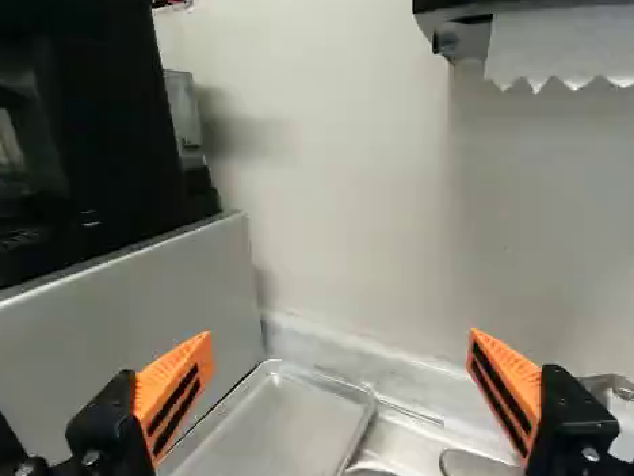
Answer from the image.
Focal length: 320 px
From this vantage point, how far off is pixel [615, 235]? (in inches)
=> It's about 13.8 inches away.
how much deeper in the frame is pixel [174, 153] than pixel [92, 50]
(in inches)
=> Something like 3.4 inches.
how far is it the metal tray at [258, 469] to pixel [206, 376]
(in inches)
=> They're about 14.5 inches apart.
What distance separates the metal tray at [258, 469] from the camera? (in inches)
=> It's 17.3 inches away.
